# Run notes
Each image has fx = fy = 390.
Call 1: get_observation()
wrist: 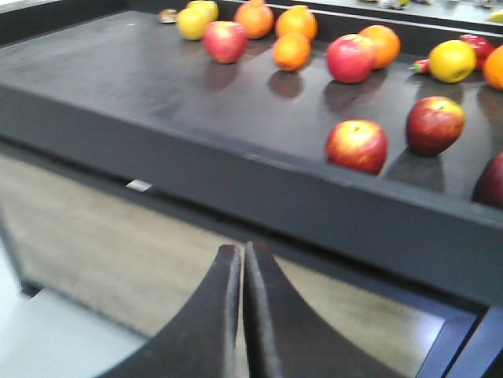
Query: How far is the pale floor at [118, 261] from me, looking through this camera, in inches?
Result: As far as I can tell, the pale floor at [118, 261] is 33.0 in from the camera.
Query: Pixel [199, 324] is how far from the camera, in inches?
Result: The distance from the camera to pixel [199, 324] comes out to 3.1 in.
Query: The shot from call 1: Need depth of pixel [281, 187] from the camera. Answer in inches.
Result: The image puts pixel [281, 187] at a depth of 17.6 in.
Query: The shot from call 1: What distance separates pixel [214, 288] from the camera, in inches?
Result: Pixel [214, 288] lies at roughly 3.8 in from the camera.
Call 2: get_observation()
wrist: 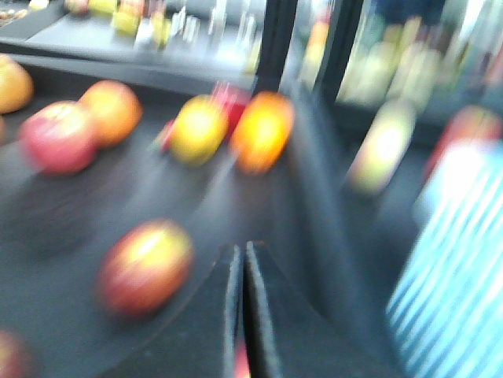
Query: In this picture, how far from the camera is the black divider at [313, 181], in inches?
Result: The distance from the camera to the black divider at [313, 181] is 22.1 in.
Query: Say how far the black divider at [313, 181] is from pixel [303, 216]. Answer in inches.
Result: The segment joining the black divider at [313, 181] and pixel [303, 216] has a length of 2.7 in.
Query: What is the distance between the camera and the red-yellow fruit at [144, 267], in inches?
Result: The red-yellow fruit at [144, 267] lies at roughly 14.0 in from the camera.
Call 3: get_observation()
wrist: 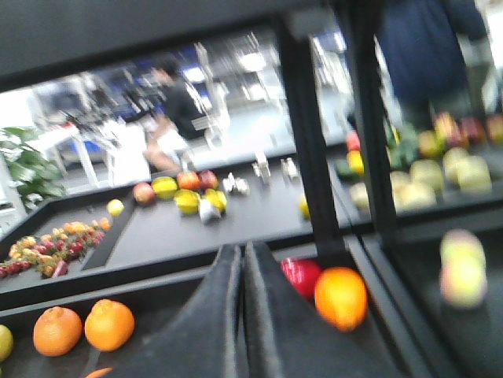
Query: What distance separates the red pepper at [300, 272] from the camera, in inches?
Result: The red pepper at [300, 272] has a depth from the camera of 31.2 in.
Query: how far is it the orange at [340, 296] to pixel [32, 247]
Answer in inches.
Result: Pixel [32, 247] lies at a distance from the orange at [340, 296] of about 45.5 in.
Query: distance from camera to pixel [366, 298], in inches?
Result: The distance from the camera to pixel [366, 298] is 27.5 in.
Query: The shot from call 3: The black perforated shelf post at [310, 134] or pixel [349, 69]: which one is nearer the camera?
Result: Of the black perforated shelf post at [310, 134] and pixel [349, 69], nearest the camera position is pixel [349, 69].
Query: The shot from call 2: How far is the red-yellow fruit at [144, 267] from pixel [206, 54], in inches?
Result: Taking depth into account, the red-yellow fruit at [144, 267] and pixel [206, 54] are 42.2 in apart.
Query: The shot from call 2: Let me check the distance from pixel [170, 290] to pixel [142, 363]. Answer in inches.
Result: The estimated distance from pixel [142, 363] to pixel [170, 290] is 12.6 in.
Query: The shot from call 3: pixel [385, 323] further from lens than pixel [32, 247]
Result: No.
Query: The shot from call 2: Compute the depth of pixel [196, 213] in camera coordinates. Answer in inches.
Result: The depth of pixel [196, 213] is 22.3 in.
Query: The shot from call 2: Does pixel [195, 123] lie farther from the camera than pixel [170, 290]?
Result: Yes.
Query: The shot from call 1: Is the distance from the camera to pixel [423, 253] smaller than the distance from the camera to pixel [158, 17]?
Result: Yes.
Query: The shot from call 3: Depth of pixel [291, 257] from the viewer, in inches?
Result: Pixel [291, 257] has a depth from the camera of 33.2 in.
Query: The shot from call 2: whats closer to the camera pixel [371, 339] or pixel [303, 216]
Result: Of the two, pixel [371, 339] and pixel [303, 216], the one nearest the camera is pixel [371, 339].
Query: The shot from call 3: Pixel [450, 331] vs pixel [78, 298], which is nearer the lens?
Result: The nearer to the camera, of pixel [450, 331] and pixel [78, 298], is pixel [450, 331].
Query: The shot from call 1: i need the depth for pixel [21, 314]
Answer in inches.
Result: As far as I can tell, pixel [21, 314] is 44.1 in from the camera.
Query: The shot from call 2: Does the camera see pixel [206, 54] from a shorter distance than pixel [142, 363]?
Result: No.
